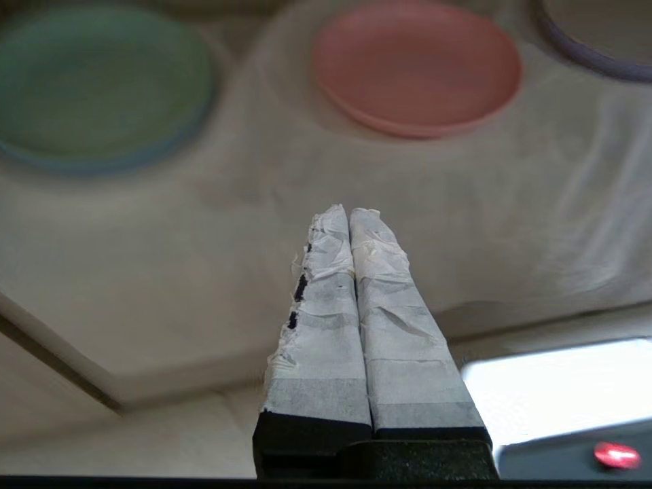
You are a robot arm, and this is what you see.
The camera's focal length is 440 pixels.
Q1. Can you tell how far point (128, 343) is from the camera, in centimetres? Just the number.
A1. 46.3

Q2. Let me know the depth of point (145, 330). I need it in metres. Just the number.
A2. 0.451

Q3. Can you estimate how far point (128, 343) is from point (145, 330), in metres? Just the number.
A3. 0.031

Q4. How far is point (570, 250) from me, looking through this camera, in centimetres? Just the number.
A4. 49.8

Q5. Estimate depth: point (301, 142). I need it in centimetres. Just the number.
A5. 38.9

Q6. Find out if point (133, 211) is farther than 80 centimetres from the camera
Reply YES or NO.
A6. NO

